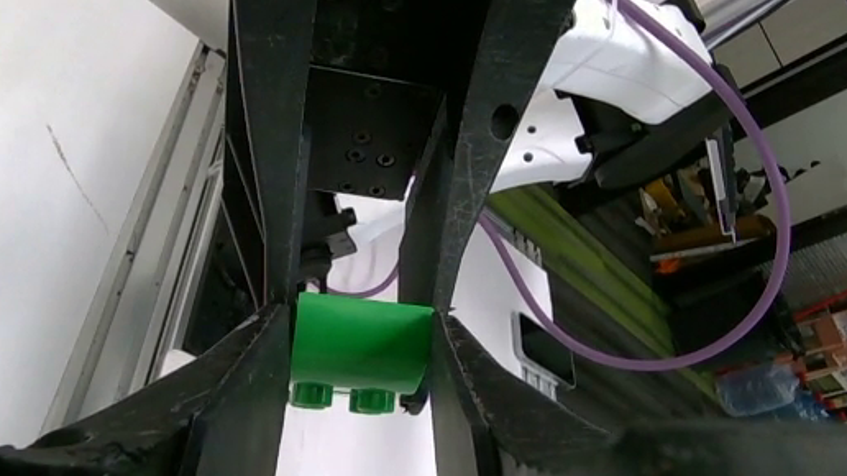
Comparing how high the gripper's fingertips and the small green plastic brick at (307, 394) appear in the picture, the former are higher.
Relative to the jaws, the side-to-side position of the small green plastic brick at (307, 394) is 0.012 m to the left.
